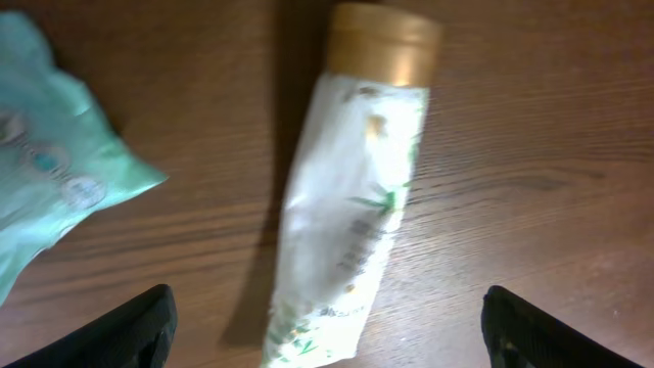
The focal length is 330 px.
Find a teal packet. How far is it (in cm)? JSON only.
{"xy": [72, 170], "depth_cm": 13.7}
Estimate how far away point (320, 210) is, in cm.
16.4
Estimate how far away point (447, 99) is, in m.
0.197
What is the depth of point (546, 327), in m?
0.070
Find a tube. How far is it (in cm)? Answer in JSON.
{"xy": [358, 148], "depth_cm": 15.1}
